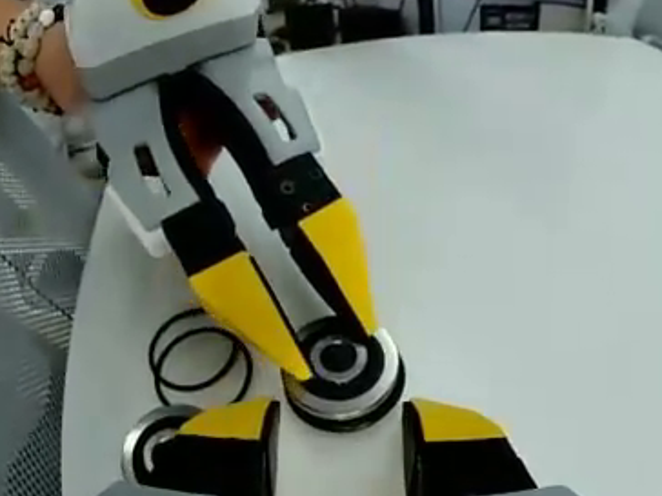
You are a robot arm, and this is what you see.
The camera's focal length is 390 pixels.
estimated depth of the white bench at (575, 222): 196 mm
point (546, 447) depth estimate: 110 mm
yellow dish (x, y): Can't see any yellow dish
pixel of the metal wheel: (350, 375)
